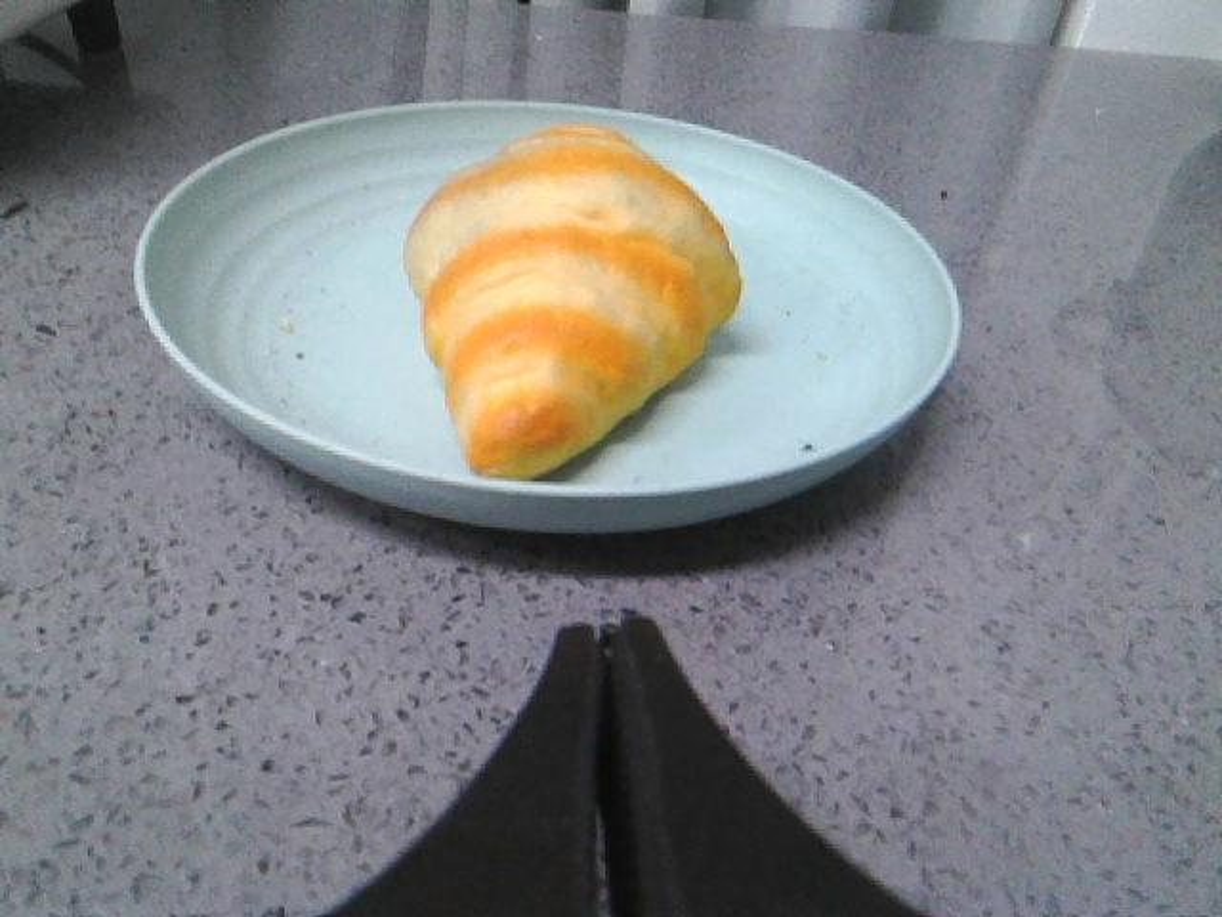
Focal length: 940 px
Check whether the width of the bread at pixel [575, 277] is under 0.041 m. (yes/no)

no

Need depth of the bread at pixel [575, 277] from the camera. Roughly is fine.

20 cm

